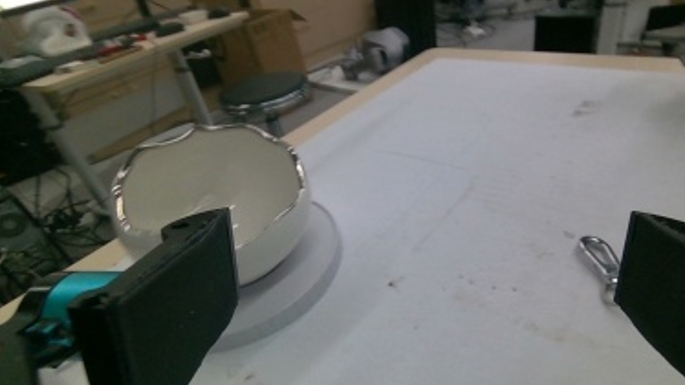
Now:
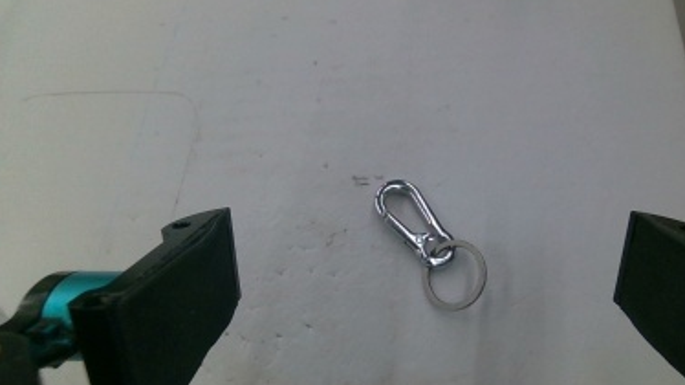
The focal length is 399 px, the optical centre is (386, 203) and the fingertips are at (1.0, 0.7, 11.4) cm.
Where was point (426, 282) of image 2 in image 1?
[603, 292]
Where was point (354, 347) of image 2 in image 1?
[543, 308]
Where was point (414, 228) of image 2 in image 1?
[604, 263]
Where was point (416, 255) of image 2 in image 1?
[600, 278]
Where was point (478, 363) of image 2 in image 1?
[632, 346]
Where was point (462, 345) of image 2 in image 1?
[622, 332]
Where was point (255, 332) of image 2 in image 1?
[479, 281]
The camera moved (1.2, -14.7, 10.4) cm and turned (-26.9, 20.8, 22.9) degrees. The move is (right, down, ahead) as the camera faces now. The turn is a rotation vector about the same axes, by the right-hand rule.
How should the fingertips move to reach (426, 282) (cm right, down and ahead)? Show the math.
Same point in image 1: (603, 292)
Lens distortion: small
Without the rotation = (603, 292) rotated by (26.9, -20.8, -22.9) degrees = (426, 46)
Shift in y = 46 - 282 = -236 px
Pixels from centre = 46 - 203 = -157 px
Depth = (focal length * move down - pixels from centre * move ahead) / shift = (399 * (-14.7) - (-157) * 10.4) / (-236) = (-5865.3 - (-1632.8)) / (-236) = -4232.5 / (-236) = 17.9 cm
Right of the camera = (x - centre x) * depth / focal length = (426 - 386) * 17.9 / 399 = 1.8 cm
Down from the camera = (y - centre y) * depth / focal length = (282 - 203) * 17.9 / 399 = 3.5 cm
Offset = (right, down, depth) - fingertips = (1.8, 3.5, 17.9) - (1.0, 0.7, 11.4) = (0.8, 2.8, 6.5) cm
Between the fingers? no
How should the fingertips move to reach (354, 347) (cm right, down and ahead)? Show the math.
Same point in image 1: (543, 308)
Lens distortion: small
Without the rotation = (543, 308) rotated by (26.9, -20.8, -22.9) degrees = (383, 82)
Shift in y = 82 - 347 = -265 px
Pixels from centre = 82 - 203 = -121 px
Depth = (focal length * move down - pixels from centre * move ahead) / shift = (399 * (-14.7) - (-121) * 10.4) / (-265) = (-5865.3 - (-1258.4)) / (-265) = -4606.9 / (-265) = 17.4 cm
Right of the camera = (x - centre x) * depth / focal length = (354 - 386) * 17.4 / 399 = -1.4 cm
Down from the camera = (y - centre y) * depth / focal length = (347 - 203) * 17.4 / 399 = 6.3 cm
Offset = (right, down, depth) - fingertips = (-1.4, 6.3, 17.4) - (1.0, 0.7, 11.4) = (-2.4, 5.6, 6.0) cm
Between the fingers? no
